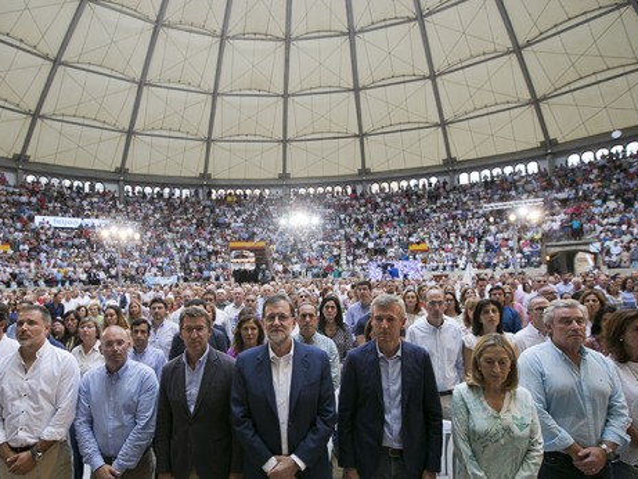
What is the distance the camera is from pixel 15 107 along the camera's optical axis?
27207mm

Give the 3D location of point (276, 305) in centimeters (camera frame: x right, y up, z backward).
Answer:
(-34, -51, -353)

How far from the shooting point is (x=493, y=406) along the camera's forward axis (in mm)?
3142

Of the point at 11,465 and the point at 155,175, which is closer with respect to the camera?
the point at 11,465

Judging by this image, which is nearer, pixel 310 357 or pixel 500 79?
pixel 310 357

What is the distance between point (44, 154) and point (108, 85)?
721 centimetres

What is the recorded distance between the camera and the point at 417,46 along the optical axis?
29905mm

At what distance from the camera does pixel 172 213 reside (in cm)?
3669

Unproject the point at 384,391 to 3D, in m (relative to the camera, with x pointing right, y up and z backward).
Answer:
(0.47, -1.12, -3.47)

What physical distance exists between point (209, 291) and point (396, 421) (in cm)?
630

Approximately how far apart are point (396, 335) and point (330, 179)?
1393 inches

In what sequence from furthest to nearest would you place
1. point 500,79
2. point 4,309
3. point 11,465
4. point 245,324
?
point 500,79 → point 245,324 → point 4,309 → point 11,465

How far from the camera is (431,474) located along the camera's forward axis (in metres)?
3.34

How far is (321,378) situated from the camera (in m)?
3.51

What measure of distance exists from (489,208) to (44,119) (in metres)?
30.7

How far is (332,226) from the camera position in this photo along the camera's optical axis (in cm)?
3797

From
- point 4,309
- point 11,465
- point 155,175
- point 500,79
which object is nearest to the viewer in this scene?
point 11,465

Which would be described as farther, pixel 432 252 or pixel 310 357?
pixel 432 252

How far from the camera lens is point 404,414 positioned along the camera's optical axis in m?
3.38

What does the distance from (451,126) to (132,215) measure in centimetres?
2480

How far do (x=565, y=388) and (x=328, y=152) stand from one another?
113 ft

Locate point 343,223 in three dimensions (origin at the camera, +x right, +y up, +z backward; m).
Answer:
(1.96, 1.31, -38.05)

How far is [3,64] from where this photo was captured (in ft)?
80.8
